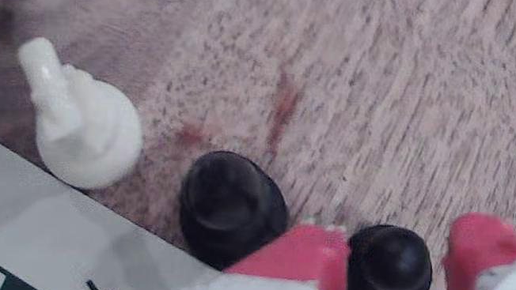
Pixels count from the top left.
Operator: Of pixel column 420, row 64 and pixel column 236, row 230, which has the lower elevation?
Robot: pixel column 420, row 64
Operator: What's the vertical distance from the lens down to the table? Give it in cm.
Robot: 18.9
